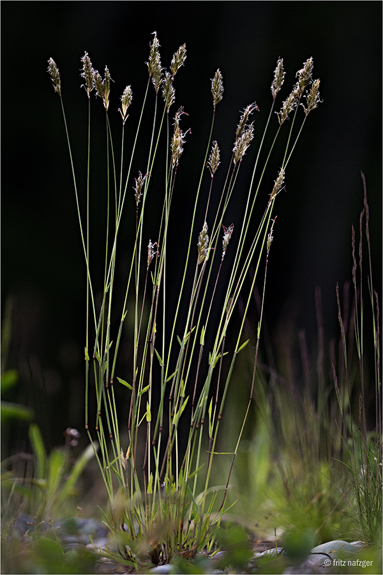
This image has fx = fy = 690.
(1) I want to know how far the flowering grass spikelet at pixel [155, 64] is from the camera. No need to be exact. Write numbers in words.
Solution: Eighteen inches.
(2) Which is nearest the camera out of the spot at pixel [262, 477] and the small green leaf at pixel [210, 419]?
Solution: The small green leaf at pixel [210, 419].
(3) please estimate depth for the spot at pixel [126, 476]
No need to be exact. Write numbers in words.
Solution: Eighteen inches.
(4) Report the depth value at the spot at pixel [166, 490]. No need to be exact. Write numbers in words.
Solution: Eighteen inches.
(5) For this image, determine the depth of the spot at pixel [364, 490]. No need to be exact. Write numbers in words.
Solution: Nineteen inches.
